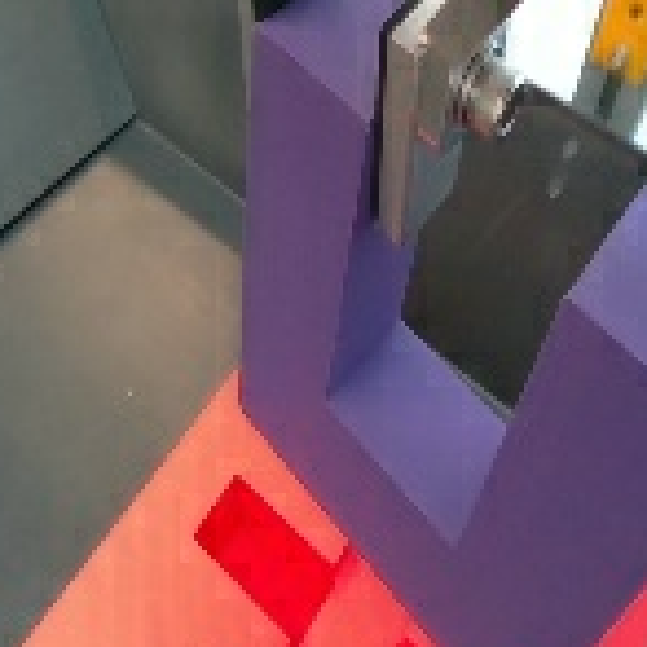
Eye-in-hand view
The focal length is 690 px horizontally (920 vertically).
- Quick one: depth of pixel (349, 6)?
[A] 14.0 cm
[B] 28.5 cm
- A
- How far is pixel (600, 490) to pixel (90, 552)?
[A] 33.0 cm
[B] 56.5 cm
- A
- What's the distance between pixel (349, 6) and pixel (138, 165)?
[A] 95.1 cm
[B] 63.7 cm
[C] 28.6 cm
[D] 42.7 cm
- D
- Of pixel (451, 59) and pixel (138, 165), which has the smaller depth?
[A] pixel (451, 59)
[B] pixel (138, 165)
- A
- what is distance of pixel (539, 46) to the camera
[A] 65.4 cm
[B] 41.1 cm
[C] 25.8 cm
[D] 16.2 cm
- B
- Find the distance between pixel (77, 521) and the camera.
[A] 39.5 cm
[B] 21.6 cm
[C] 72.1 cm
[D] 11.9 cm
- A
